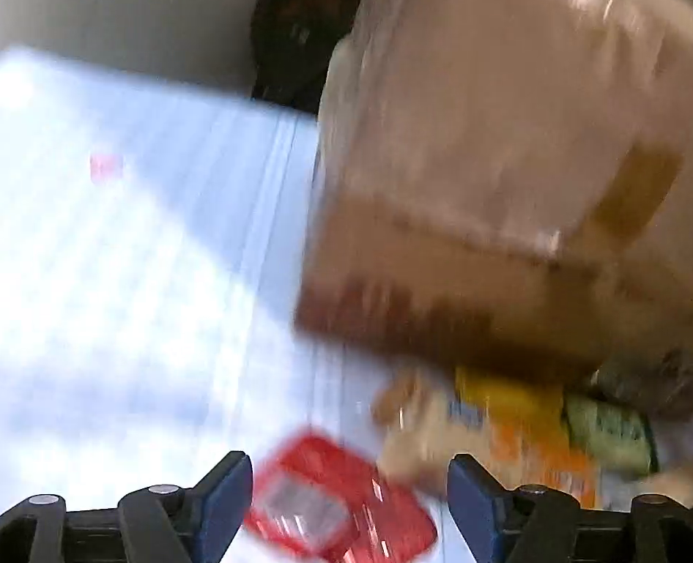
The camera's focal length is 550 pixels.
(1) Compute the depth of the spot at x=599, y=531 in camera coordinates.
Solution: Depth: 8.2 cm.
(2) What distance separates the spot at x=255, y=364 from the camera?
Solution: It's roughly 28.2 cm from the lens.
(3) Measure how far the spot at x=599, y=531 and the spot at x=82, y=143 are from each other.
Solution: Around 41.0 cm.
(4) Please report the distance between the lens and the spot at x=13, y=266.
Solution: 27.4 cm.
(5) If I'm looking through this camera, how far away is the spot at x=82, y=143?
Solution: The depth is 37.3 cm.
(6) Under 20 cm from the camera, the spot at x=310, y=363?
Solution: no
